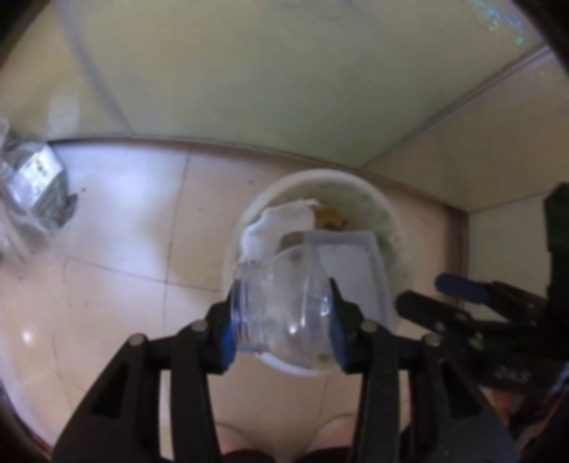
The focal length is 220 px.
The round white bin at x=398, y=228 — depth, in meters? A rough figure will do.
0.19 metres
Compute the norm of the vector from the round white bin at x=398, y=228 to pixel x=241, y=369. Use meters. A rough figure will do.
0.30 metres
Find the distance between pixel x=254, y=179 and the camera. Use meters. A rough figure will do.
0.35 metres
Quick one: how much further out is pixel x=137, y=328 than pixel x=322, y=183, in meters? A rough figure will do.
0.08 metres
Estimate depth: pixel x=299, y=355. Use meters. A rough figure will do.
0.10 metres
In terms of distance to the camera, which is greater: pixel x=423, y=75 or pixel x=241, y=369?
pixel x=241, y=369
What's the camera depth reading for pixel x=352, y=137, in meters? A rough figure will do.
0.25 metres
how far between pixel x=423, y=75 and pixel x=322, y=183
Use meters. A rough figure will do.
0.14 metres
